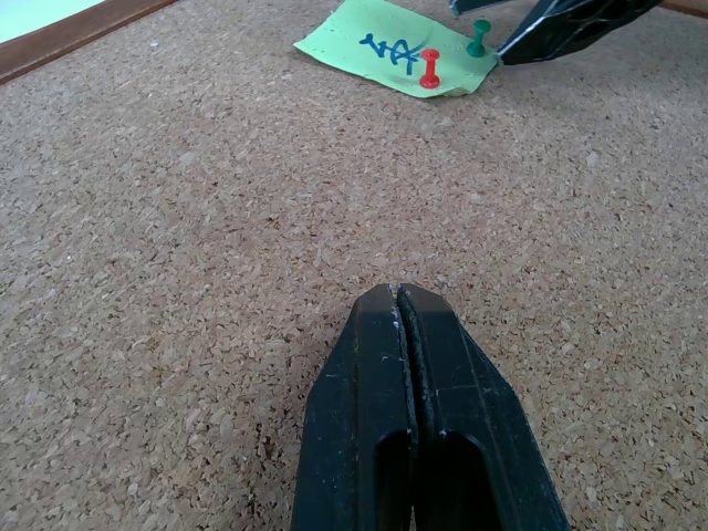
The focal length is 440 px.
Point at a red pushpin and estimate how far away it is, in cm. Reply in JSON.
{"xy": [430, 69], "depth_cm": 16.5}
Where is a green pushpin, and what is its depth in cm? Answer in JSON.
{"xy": [477, 38], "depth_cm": 17.5}
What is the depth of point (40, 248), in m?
0.114
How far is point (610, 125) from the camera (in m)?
0.154
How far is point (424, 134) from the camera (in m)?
0.147
